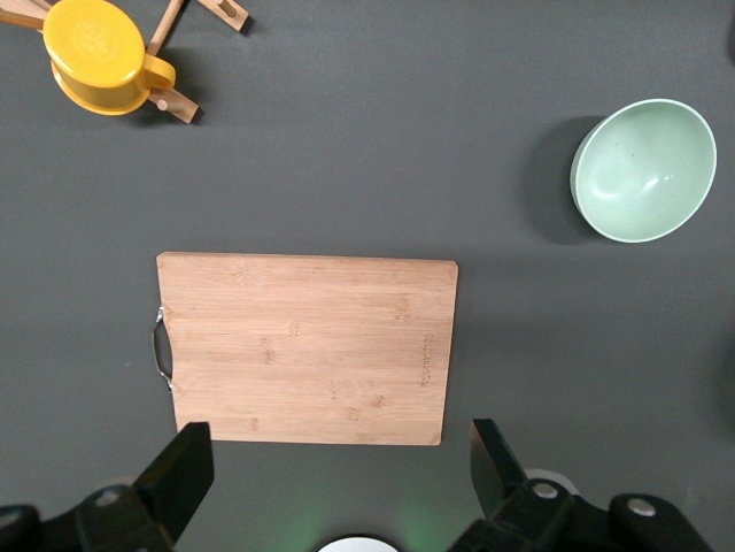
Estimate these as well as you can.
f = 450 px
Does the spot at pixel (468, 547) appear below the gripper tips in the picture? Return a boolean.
True
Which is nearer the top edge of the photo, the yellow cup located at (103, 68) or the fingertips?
The yellow cup located at (103, 68)
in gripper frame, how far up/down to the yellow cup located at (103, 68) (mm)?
Up 211 mm
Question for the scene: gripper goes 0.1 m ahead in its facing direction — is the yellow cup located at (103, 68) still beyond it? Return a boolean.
True
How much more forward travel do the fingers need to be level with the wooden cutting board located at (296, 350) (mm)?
350 mm
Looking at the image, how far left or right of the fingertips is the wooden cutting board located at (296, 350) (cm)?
Left 8 cm
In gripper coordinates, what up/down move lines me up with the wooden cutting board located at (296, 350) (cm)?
Down 5 cm
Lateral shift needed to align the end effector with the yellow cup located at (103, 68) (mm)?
Left 198 mm
